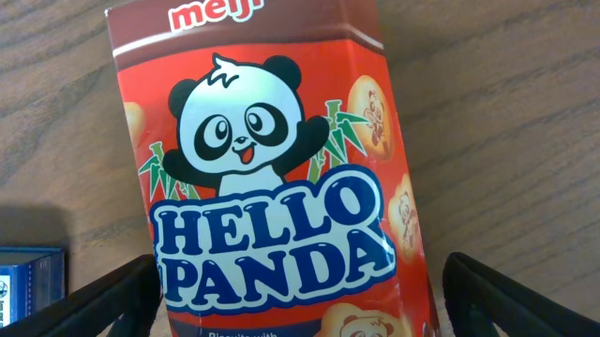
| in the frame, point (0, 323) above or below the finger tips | below |
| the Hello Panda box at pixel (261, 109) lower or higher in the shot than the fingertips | higher |
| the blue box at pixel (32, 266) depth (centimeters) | 10.5 |
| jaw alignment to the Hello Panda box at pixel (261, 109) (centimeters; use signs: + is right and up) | (-0.8, 5.4) |
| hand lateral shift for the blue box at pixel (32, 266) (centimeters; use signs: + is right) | -9.3 |
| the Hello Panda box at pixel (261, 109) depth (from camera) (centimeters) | 7.2 |
